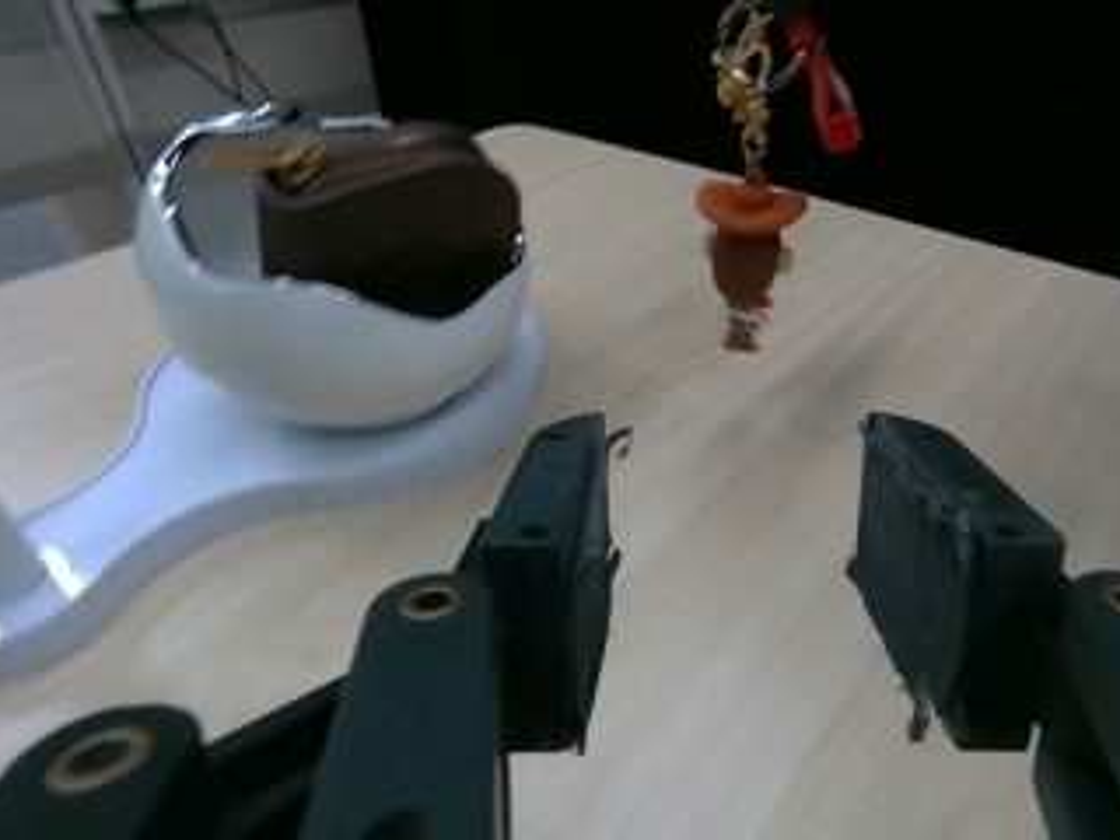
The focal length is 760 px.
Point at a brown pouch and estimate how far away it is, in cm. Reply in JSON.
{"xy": [390, 208], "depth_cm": 22.8}
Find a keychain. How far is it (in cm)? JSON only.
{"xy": [750, 208], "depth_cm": 27.9}
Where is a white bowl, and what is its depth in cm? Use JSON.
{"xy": [337, 362], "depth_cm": 24.5}
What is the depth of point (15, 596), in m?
0.227
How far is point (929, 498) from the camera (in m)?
0.082
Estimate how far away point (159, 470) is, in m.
0.273
